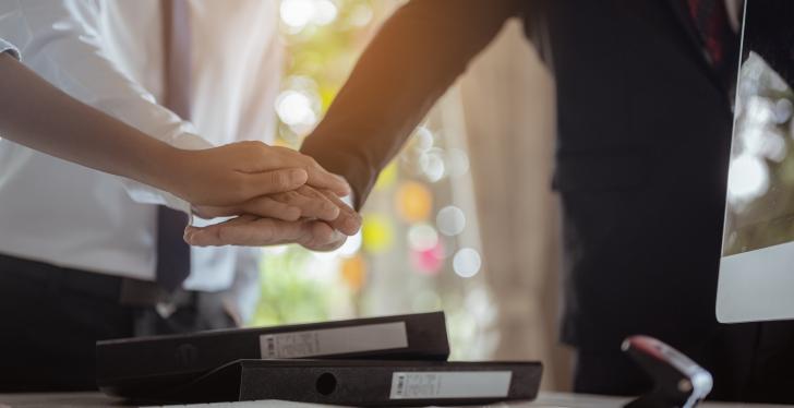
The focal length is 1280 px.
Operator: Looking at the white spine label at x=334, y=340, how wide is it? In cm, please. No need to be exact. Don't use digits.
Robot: Two centimetres
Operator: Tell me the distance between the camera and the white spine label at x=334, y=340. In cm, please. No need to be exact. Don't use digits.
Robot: One hundred sixteen centimetres
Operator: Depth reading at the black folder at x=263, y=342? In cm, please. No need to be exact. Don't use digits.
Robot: One hundred sixteen centimetres
